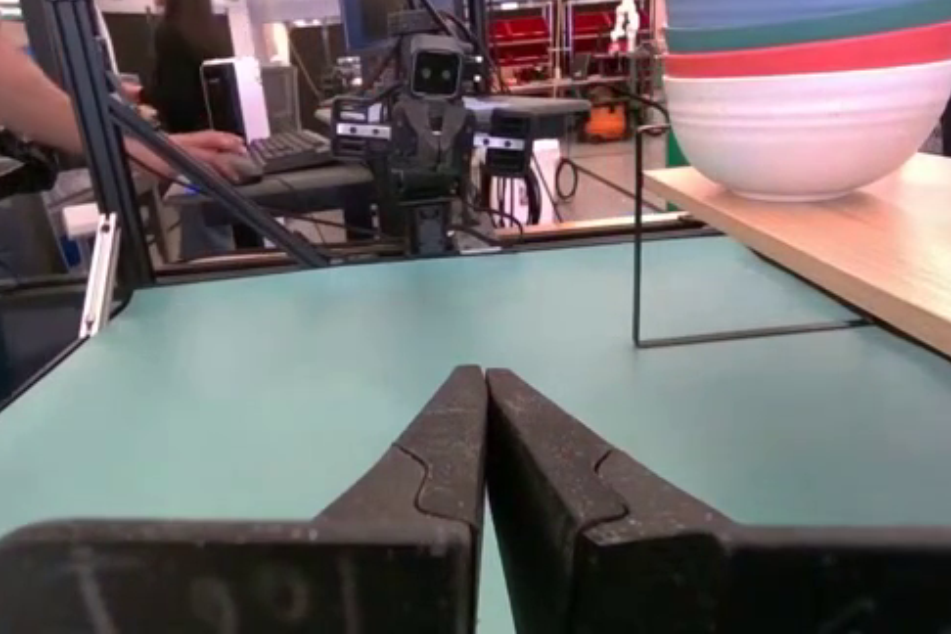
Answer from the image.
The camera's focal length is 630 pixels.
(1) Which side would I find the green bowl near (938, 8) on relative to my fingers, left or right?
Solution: right
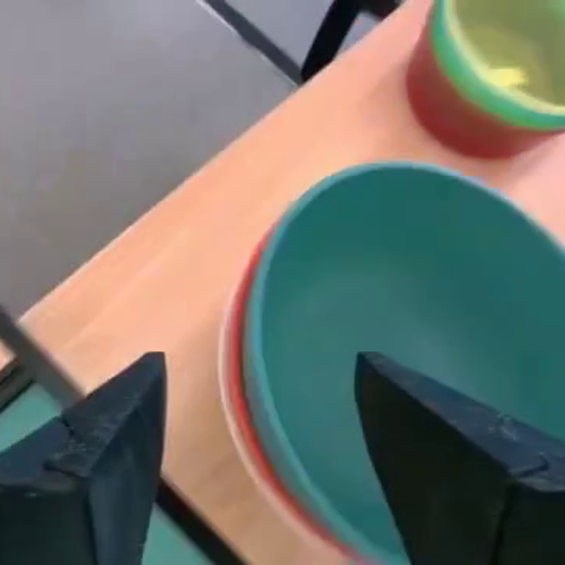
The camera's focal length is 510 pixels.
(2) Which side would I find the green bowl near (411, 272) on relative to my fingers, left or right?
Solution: right
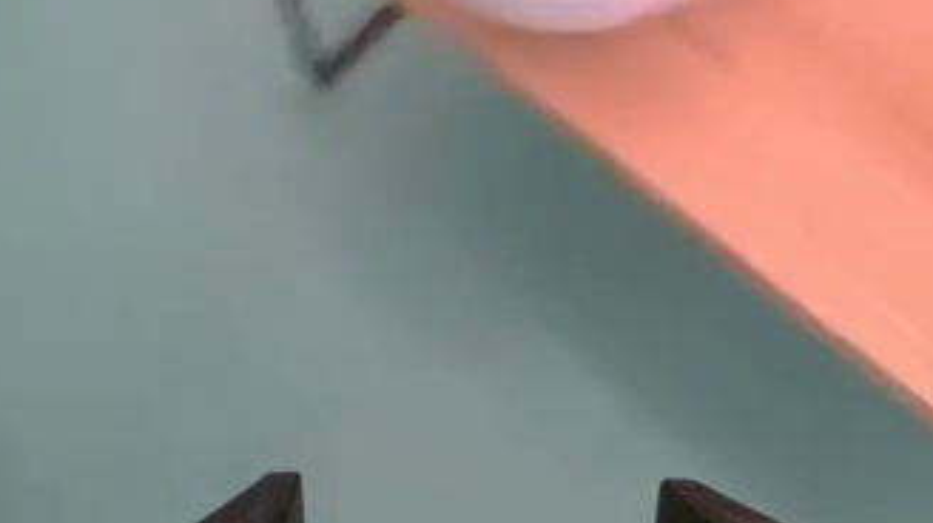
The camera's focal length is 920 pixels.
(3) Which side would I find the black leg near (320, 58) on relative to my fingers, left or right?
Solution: left
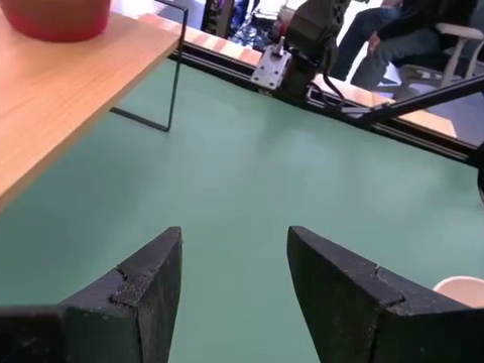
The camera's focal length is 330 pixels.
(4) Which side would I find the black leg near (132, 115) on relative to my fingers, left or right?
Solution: left
